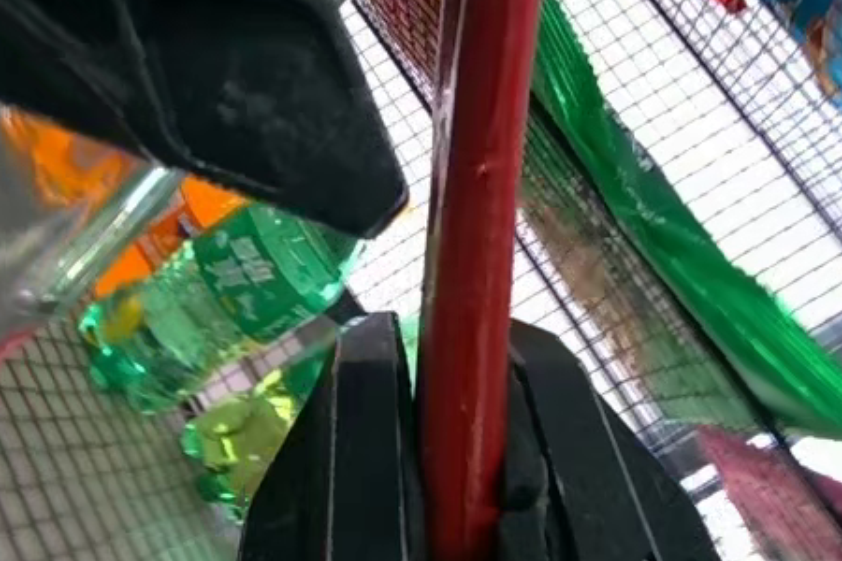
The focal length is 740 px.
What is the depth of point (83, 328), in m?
0.332
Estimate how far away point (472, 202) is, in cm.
6.4
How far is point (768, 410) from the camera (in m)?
0.191
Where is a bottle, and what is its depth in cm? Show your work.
Position in the image: (255, 277)
Edges: (184, 245), (251, 351)
Span in pixels = sqrt((251 - 184)**2 + (351 - 245)**2) = 125 px
Physical span ~ 5.6 cm
Distance from the camera = focal length * physical span / span in pixels = 740 * 5.6 / 125 = 33.2 cm
